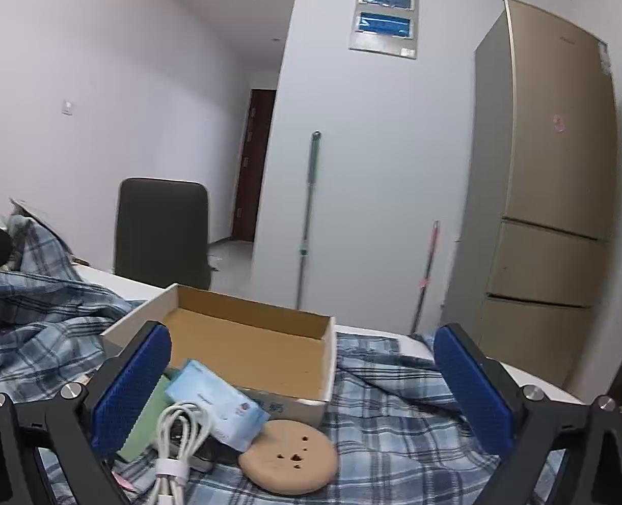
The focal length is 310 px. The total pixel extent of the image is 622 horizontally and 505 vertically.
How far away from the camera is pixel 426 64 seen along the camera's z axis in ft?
4.030

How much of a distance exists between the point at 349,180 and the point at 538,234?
85.8cm

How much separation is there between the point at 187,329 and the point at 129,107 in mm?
2237

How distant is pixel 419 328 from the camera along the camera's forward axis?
146.8cm

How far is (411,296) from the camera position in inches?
56.97

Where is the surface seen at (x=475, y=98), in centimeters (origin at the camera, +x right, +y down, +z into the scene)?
(78.9, -71.5, 120.8)

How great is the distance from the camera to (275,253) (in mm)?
1516

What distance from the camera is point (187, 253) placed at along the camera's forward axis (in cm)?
114.5

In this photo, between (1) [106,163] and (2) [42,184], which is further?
(1) [106,163]

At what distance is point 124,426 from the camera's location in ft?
0.226

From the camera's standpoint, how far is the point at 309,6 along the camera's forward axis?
1.253 meters

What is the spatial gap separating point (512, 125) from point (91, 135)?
2.281 m

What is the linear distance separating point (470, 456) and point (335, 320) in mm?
1307

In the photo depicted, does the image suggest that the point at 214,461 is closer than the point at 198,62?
Yes

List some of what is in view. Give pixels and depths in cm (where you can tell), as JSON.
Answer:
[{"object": "coiled white cable", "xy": [177, 449]}, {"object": "dark chair", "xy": [164, 232], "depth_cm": 106.4}, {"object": "pale blue tissue pack", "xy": [217, 403], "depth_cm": 21.9}]

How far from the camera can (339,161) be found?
139.4 cm

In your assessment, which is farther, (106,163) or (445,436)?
(106,163)

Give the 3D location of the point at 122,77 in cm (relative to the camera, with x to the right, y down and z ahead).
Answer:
(-134.9, -123.9, 167.7)
